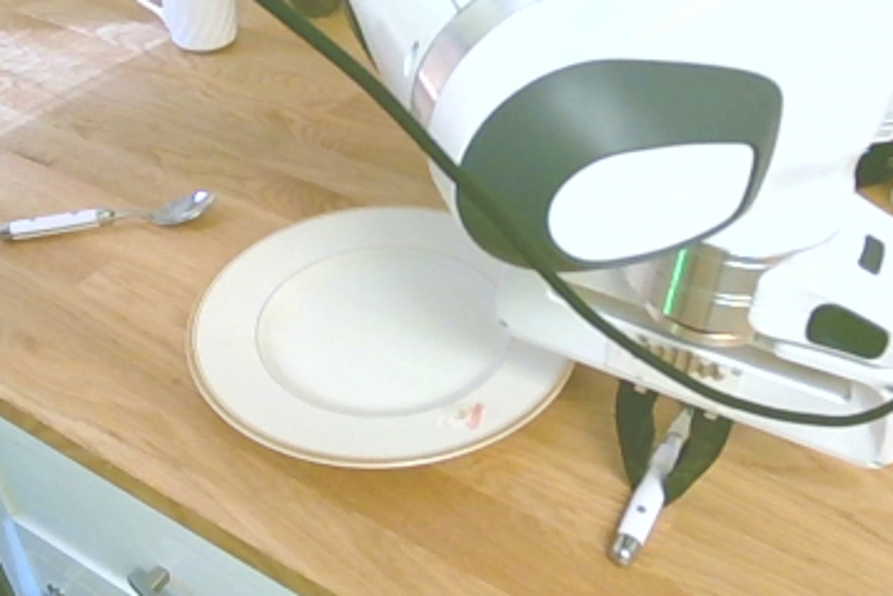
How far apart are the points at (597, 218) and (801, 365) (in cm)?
16.9
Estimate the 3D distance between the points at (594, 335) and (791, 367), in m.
0.090
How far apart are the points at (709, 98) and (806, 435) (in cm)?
21.5
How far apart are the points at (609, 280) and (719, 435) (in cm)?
10.5
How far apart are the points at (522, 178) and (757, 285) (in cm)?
13.2
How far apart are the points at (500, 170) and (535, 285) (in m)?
0.179
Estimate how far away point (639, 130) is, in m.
0.286
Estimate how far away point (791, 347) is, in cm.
40.4
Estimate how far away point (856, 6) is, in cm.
30.0
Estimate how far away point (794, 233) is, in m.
0.363
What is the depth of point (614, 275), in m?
0.440
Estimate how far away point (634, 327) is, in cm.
45.5
